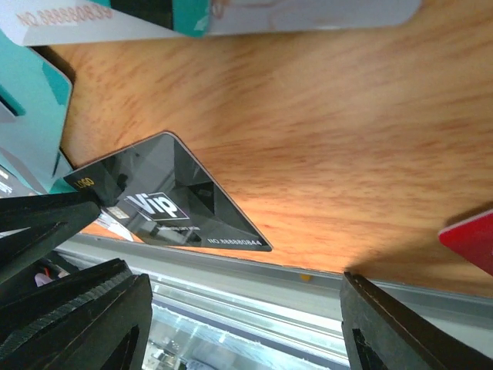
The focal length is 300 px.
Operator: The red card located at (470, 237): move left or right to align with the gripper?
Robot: left
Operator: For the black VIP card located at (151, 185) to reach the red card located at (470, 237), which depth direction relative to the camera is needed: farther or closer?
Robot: closer
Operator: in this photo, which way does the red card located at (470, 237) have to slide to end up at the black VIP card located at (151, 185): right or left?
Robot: left
